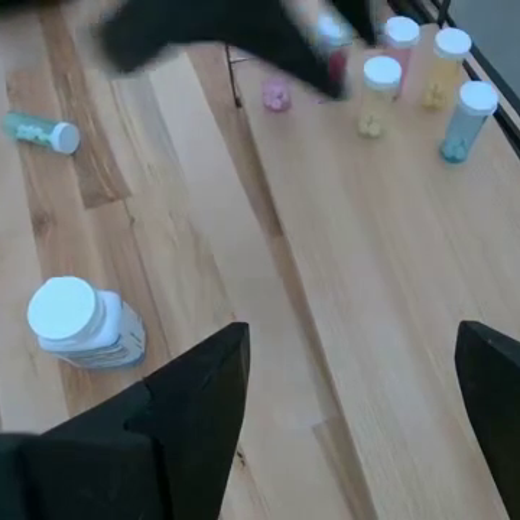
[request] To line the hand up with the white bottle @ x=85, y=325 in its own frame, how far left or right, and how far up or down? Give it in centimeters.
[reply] 14.3 centimeters to the left, 7.3 centimeters down
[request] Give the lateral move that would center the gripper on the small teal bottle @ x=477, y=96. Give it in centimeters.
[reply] 9.9 centimeters to the right
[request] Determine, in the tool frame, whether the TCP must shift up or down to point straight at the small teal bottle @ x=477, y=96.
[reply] up
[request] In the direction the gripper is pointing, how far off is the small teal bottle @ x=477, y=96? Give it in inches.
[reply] roughly 9.5 inches
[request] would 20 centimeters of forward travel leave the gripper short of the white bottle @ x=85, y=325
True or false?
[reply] false
